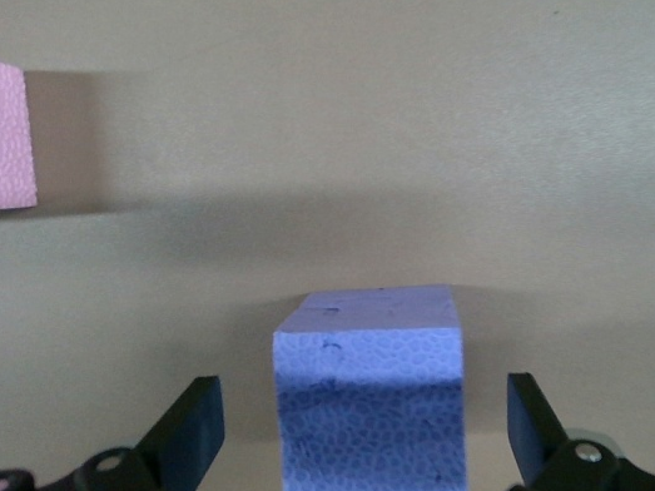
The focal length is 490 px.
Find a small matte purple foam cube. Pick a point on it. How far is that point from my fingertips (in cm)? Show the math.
Where the fingertips would meet: at (366, 381), depth ≈ 16.4 cm
Small matte purple foam cube: at (15, 184), depth ≈ 20.1 cm
Forward = object depth - fingertip depth = 20.1 - 16.4 = 3.7 cm
Right of the fingertips ≈ -15.0 cm
Down from the fingertips ≈ -6.8 cm
Distance = sqrt(forward^2 + right^2 + down^2) = sqrt(3.7^2 + (-15.0)^2 + (-6.8)^2) = 16.9 cm
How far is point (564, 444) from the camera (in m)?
0.114
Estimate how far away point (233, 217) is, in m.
0.210
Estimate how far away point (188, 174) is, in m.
0.210
